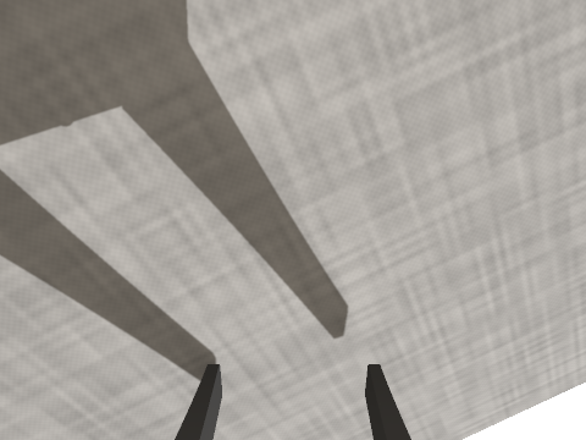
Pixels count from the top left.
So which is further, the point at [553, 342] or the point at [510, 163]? The point at [553, 342]
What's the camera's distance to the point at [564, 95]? 0.111 metres
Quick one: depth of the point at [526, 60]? 0.105 metres
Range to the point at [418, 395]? 0.164 metres
